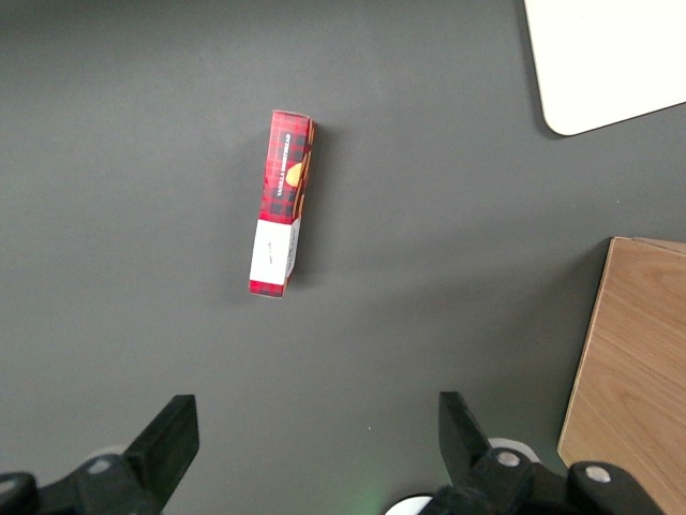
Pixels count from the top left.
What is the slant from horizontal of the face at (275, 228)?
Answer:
around 2°
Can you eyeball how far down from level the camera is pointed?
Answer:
around 77°
